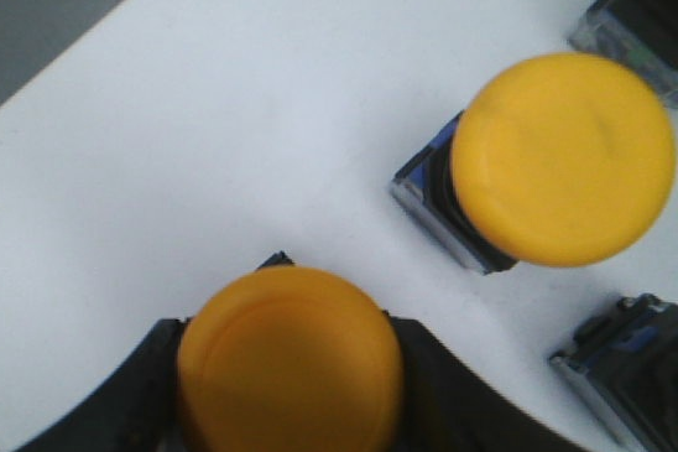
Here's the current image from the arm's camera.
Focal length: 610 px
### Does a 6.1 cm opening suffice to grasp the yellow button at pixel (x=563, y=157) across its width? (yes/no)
yes

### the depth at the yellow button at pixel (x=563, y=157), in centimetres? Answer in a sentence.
I'd estimate 10.6 cm.

